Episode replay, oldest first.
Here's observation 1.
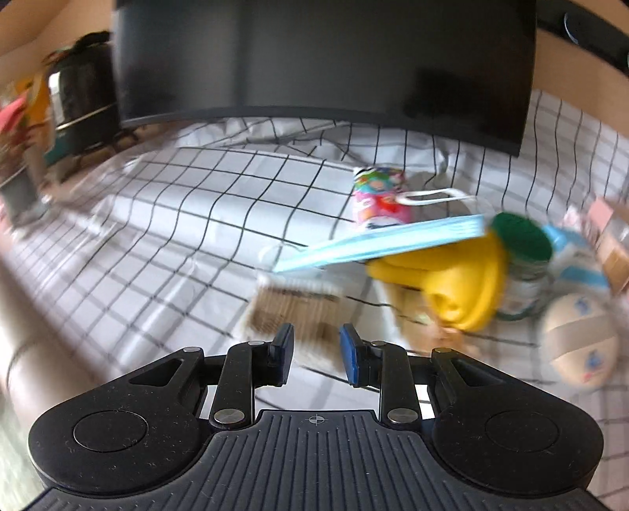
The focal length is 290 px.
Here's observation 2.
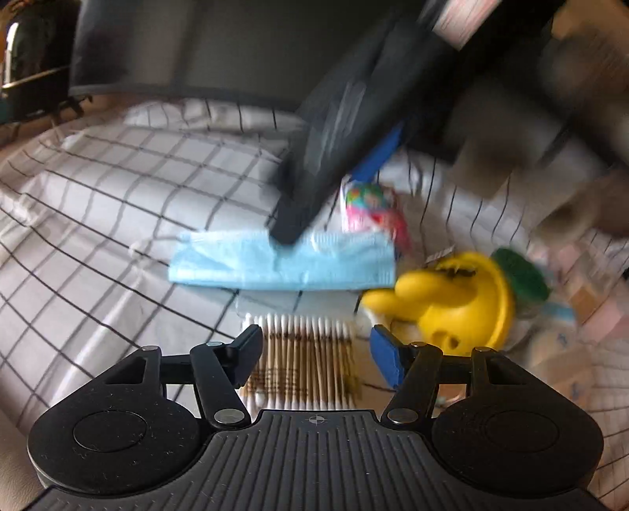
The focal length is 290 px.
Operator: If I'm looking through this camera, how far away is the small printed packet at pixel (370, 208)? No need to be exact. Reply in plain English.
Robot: Maybe 234 mm.
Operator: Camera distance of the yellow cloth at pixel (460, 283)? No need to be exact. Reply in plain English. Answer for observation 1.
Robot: The camera is 191 mm from the yellow cloth at pixel (460, 283).
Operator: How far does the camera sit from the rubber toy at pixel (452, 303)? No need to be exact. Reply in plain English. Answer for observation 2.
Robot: The depth is 176 mm.
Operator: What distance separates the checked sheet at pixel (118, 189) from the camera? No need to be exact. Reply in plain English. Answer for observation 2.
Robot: Approximately 233 mm.
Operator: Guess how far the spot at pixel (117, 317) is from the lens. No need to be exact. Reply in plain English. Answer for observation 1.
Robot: 239 mm or so.
